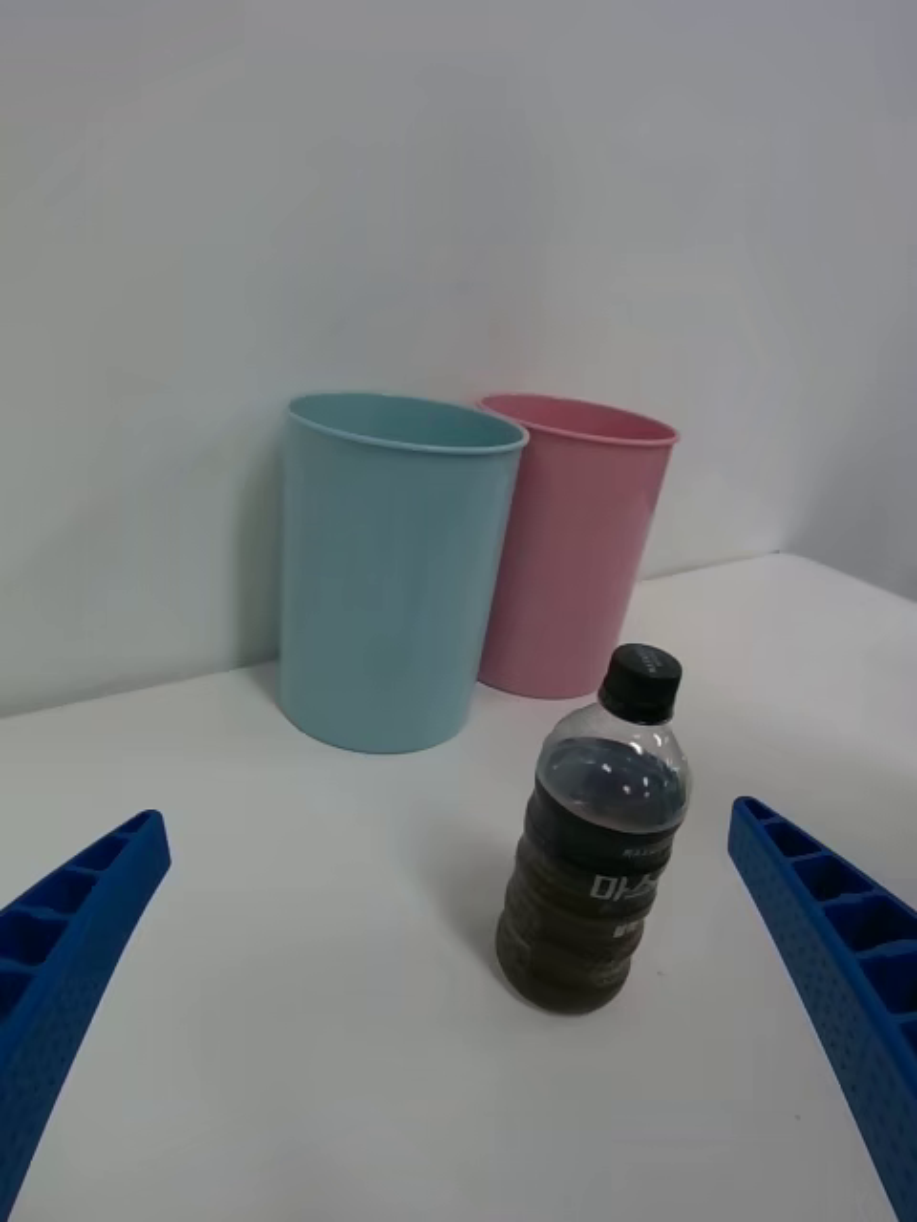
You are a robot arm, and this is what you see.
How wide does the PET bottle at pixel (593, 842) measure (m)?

0.065 m

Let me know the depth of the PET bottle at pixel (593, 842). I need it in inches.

12.5 in

